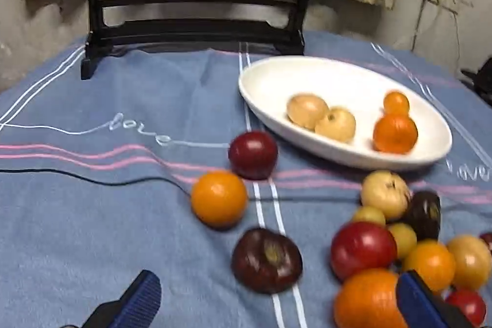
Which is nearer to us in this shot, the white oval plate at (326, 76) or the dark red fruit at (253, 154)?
The dark red fruit

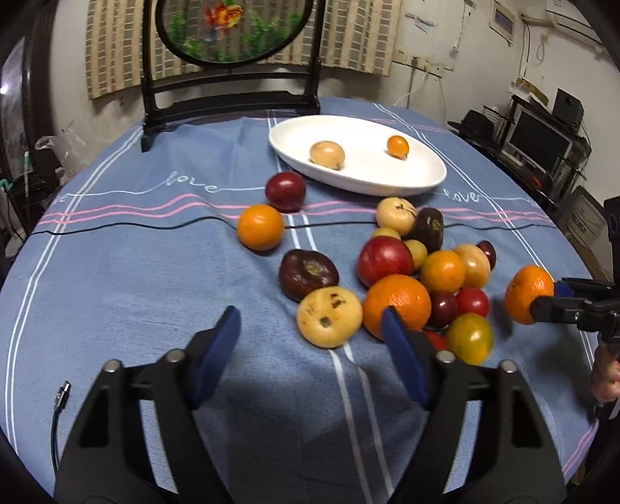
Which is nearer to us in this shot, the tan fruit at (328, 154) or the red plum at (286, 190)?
The red plum

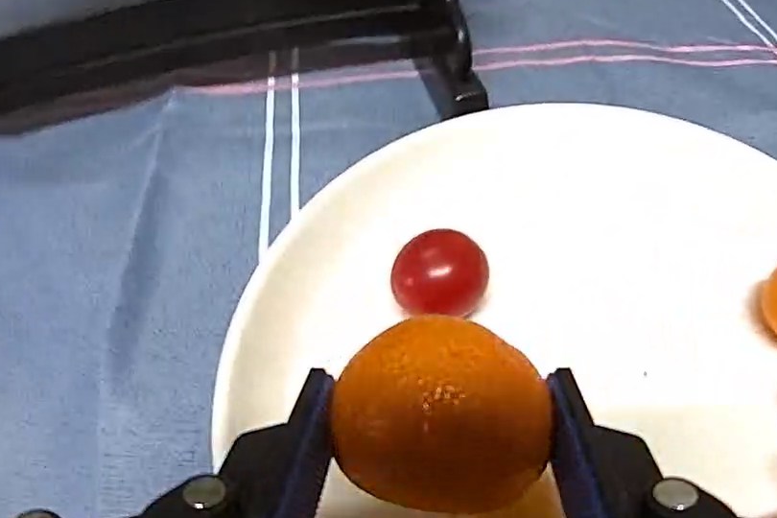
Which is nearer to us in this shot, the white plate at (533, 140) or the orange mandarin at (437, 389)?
The orange mandarin

